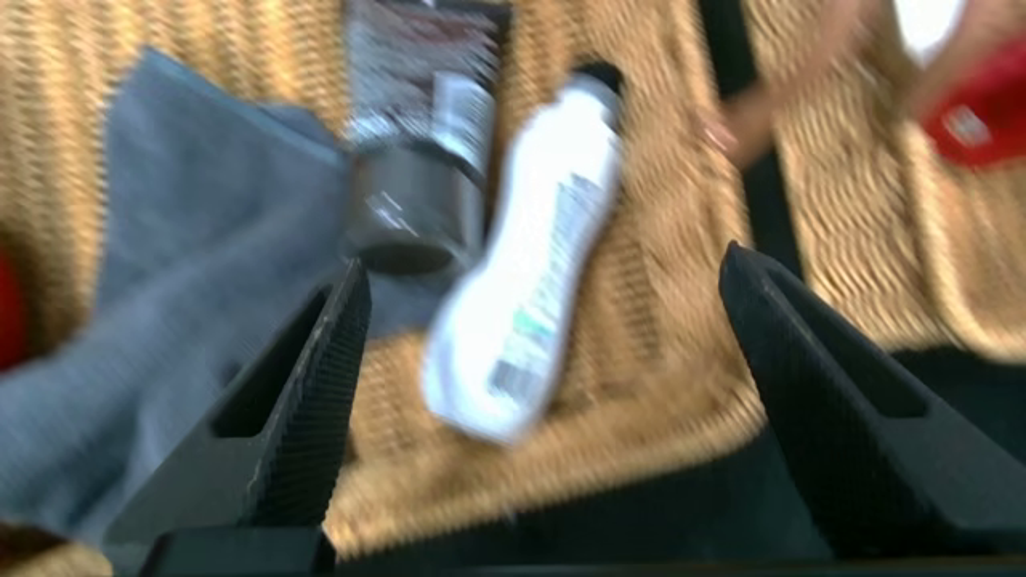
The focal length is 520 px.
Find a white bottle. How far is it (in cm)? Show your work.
Location: (500, 327)
Edges: (470, 432), (588, 65)
Apparent size = √((588 − 470)² + (432 − 65)²) = 386 px
Actual size ≈ 14.7 cm
Depth = focal length × actual size ÷ apparent size = 520 × 14.7 ÷ 386 = 19.8 cm
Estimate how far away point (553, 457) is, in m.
0.170
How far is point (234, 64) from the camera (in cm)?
21.2
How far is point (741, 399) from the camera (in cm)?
16.1
